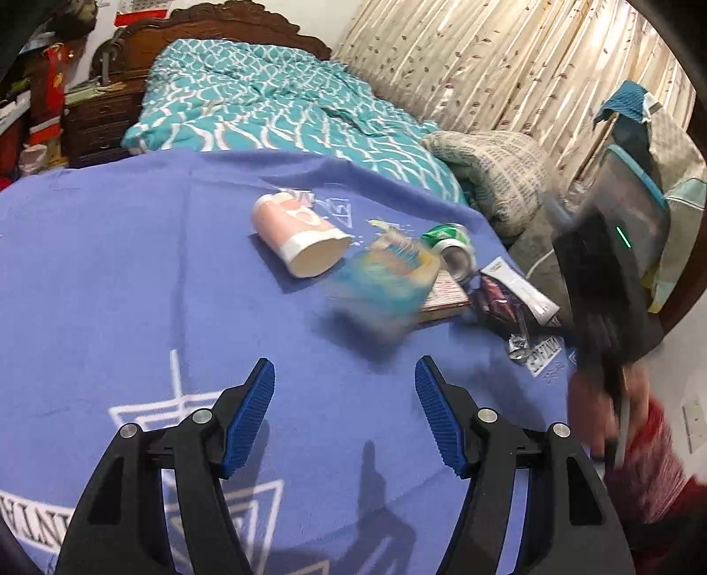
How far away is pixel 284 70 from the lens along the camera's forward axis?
4.053ft

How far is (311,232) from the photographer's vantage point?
0.227 m

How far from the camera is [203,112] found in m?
0.458

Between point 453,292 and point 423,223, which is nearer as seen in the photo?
point 453,292

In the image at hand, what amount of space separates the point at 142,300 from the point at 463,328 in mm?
323

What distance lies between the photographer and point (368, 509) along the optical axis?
0.134m

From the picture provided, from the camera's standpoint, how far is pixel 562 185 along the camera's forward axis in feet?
2.989

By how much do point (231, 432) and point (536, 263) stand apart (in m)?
0.846

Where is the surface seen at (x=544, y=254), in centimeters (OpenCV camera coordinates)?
(57.9, -12.7, 63.3)

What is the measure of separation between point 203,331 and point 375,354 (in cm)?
13.7

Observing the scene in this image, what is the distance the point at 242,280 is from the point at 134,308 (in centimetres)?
9.6

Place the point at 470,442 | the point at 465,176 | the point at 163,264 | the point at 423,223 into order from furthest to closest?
1. the point at 465,176
2. the point at 423,223
3. the point at 163,264
4. the point at 470,442

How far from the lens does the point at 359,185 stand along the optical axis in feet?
1.442

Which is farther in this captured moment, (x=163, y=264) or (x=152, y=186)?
(x=152, y=186)

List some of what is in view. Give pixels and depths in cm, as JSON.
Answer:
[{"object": "pink paper cup", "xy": [301, 241], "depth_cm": 21.6}, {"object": "blue-and-yellow carton", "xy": [385, 283], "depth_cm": 19.4}, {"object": "teal cover", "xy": [274, 106], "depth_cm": 72.9}, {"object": "dark wrapper", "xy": [499, 301], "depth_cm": 30.7}, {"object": "green can", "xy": [451, 248], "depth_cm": 32.3}, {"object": "flat pink box", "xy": [446, 294], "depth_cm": 28.2}]

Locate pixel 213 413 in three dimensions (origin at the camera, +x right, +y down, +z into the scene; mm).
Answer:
(-42, 36, 72)

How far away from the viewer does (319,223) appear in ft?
0.807

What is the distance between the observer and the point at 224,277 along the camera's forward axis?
21.3cm
